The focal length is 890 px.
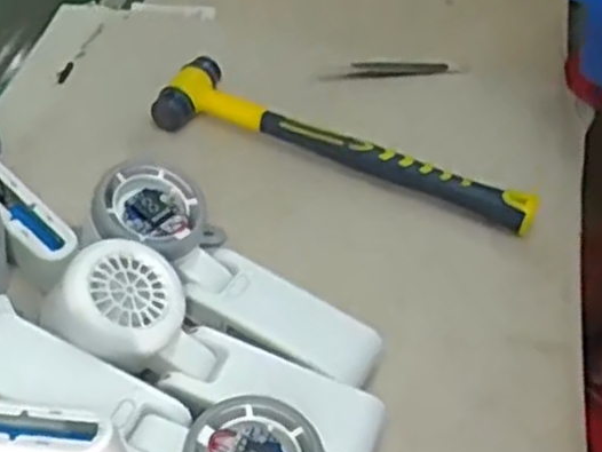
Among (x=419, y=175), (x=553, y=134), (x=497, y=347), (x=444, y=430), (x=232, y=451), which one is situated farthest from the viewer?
(x=553, y=134)

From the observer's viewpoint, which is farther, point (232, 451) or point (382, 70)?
point (382, 70)

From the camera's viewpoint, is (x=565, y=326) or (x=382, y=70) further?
(x=382, y=70)

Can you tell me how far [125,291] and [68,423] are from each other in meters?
0.078

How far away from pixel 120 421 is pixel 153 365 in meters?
0.043

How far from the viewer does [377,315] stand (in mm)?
469

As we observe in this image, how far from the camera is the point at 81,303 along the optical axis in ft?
1.274

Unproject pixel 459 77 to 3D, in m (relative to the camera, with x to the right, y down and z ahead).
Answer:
(0.113, -0.106, 0.637)

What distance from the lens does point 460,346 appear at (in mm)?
469

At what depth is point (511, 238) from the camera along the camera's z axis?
52.5cm

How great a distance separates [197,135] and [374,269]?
0.150 m

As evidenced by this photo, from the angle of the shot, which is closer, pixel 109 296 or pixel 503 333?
pixel 109 296

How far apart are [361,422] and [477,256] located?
0.481 feet

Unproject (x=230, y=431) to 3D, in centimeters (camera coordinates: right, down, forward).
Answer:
(-3.0, 8.6, 36.9)

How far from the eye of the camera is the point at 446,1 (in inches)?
26.67

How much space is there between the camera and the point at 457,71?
0.640 m

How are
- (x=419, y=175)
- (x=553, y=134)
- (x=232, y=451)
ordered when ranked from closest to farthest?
(x=232, y=451)
(x=419, y=175)
(x=553, y=134)

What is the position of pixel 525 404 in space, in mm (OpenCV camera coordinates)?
(113, 90, 446)

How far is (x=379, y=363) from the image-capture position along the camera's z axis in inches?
17.69

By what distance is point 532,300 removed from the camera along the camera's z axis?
49.7 centimetres

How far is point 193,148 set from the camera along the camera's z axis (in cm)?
55.1

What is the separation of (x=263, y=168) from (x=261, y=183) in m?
0.012

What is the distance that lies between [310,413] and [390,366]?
6.4 cm
